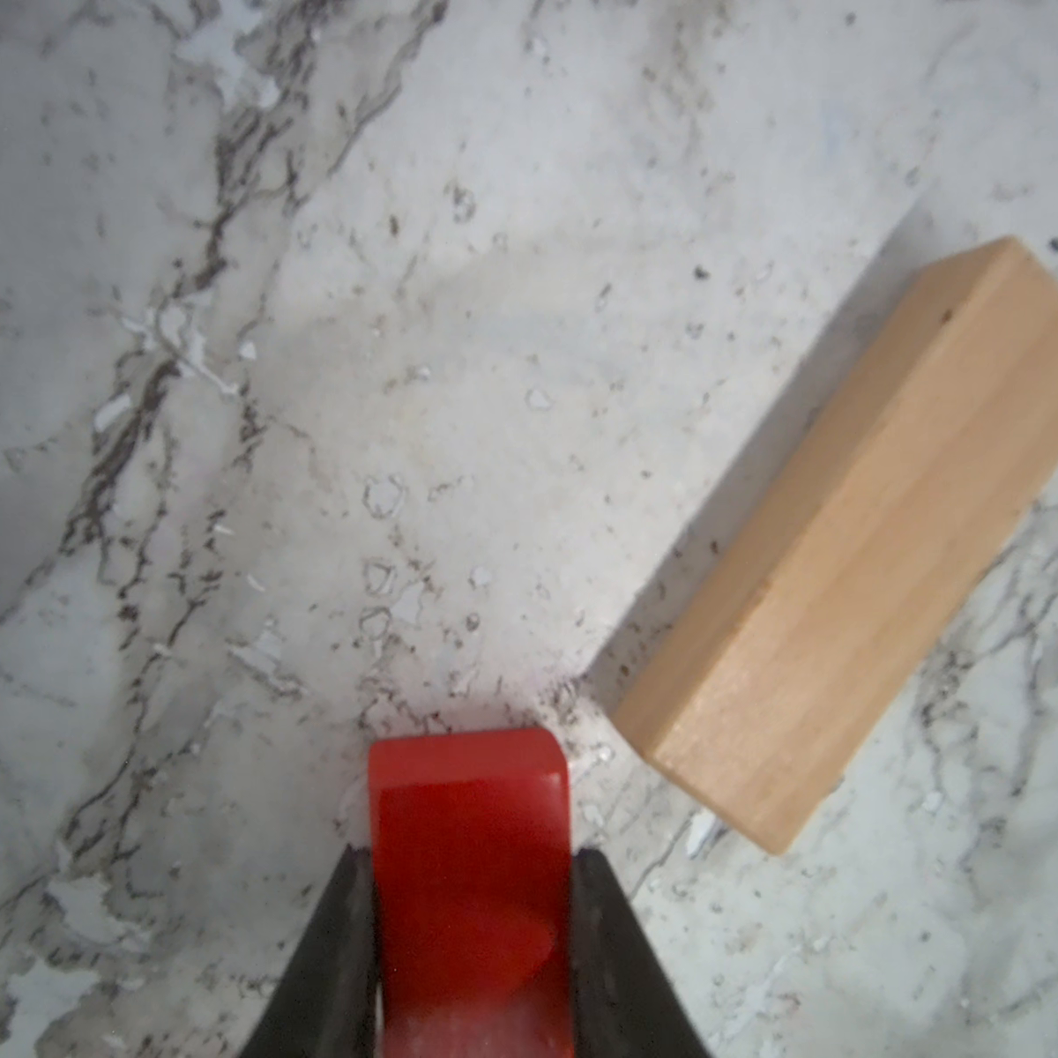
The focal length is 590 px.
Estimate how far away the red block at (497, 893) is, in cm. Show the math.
Actual size ≈ 2.8 cm
Opposite edges: (379, 896), (569, 892)
Size in the image = √((569 - 379)² + (896 - 892)²) = 190 px
Depth = focal length · actual size / size in the image = 590 · 2.8 / 190 = 8.7 cm
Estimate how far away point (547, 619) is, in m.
0.100
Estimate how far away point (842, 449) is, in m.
0.090
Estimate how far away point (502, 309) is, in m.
0.093
